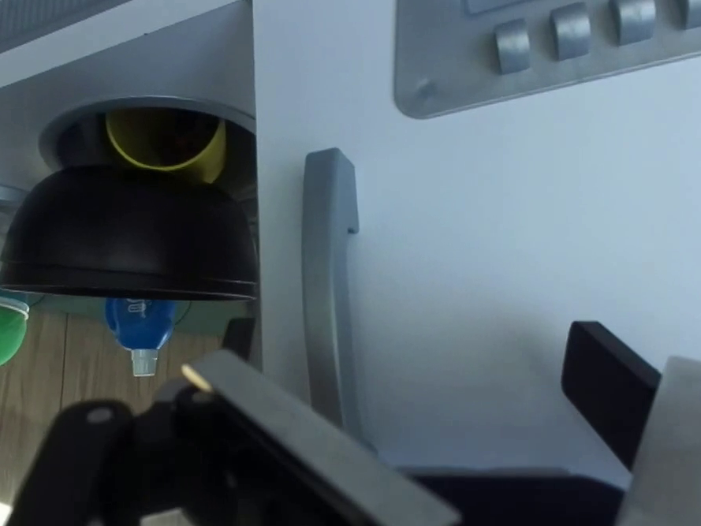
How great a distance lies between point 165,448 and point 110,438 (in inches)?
0.51

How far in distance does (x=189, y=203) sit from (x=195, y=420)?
294 millimetres

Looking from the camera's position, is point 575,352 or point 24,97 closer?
point 575,352

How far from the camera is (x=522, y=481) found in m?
0.095

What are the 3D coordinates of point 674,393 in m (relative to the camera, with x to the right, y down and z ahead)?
(0.062, 0.025, 0.118)

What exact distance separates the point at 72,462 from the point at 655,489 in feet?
0.279

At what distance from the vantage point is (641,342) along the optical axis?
175 mm

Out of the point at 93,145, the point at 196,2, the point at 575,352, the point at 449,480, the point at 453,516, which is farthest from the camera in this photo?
the point at 93,145

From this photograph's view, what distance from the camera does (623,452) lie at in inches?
5.52

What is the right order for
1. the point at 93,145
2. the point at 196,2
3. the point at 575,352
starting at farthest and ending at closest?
the point at 93,145, the point at 196,2, the point at 575,352

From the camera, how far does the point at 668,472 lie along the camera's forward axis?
0.298 ft

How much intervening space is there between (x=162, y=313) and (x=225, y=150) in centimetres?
21.4

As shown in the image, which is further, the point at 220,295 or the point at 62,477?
the point at 220,295

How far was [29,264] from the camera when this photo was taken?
0.337 m

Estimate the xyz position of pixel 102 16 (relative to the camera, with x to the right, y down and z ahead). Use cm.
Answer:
(-13.9, -13.9, 31.4)

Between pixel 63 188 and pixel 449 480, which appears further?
pixel 63 188

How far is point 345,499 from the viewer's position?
78mm

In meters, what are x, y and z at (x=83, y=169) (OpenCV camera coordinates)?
(-0.175, -0.062, 0.366)

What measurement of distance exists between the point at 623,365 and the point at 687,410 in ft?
0.101

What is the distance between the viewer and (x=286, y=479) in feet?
0.278

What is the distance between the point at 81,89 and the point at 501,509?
337mm

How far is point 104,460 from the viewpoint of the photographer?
88 millimetres

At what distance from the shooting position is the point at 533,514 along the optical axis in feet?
0.287
